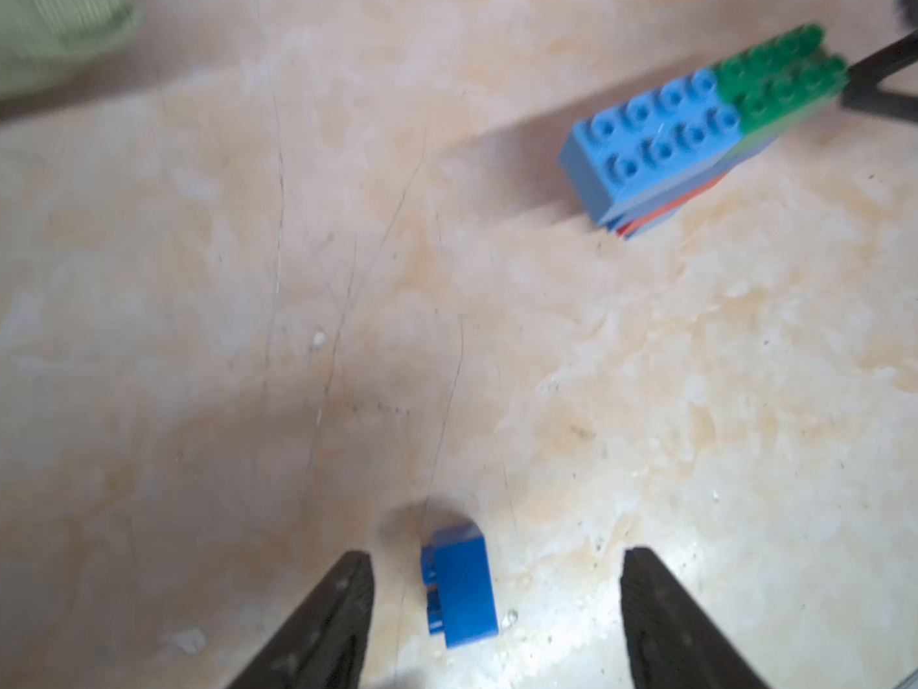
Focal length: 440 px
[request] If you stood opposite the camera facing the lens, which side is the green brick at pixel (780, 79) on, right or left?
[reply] left
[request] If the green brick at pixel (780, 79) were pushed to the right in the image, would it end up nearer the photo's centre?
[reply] no
